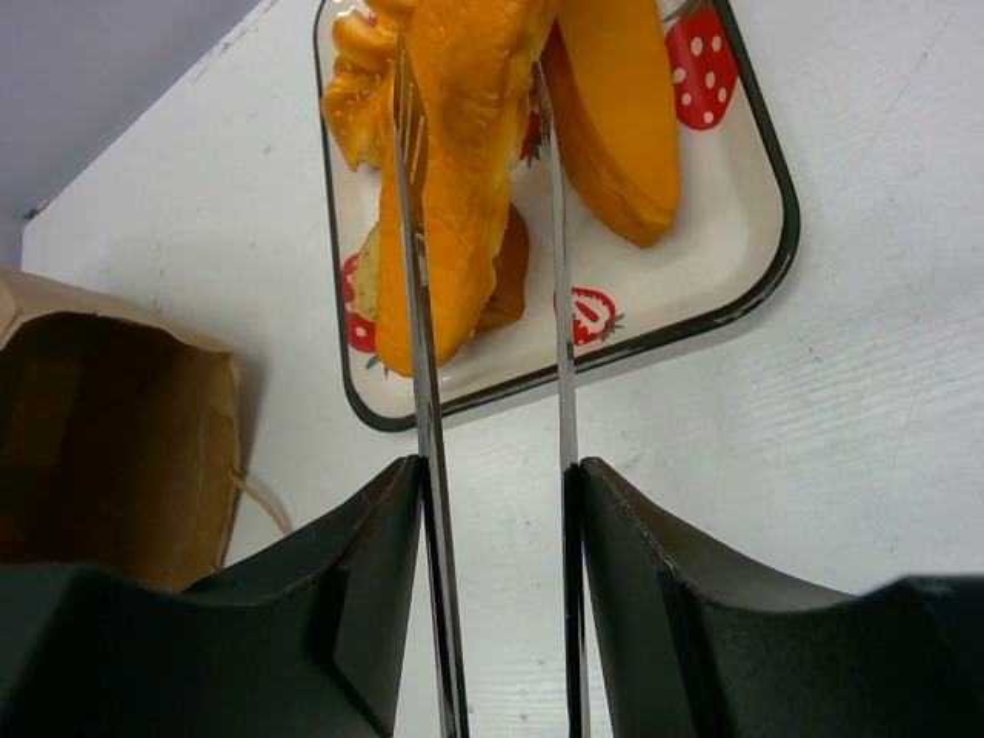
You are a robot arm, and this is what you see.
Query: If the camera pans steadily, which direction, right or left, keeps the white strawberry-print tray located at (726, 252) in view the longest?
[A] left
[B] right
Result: B
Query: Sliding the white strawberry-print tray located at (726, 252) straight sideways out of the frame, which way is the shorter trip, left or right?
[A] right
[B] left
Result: A
